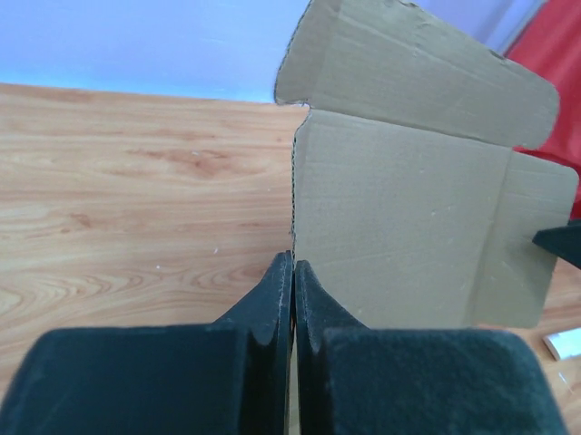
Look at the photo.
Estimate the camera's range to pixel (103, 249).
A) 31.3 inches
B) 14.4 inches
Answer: B
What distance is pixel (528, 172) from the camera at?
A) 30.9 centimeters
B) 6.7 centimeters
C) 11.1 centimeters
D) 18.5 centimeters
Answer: A
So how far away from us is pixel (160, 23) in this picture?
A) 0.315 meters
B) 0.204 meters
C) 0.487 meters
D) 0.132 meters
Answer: C
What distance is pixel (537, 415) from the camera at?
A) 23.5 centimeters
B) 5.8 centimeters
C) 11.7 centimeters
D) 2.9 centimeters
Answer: D
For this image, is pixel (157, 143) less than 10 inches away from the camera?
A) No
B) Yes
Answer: A
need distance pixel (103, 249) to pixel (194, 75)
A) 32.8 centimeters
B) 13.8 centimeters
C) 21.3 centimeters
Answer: A
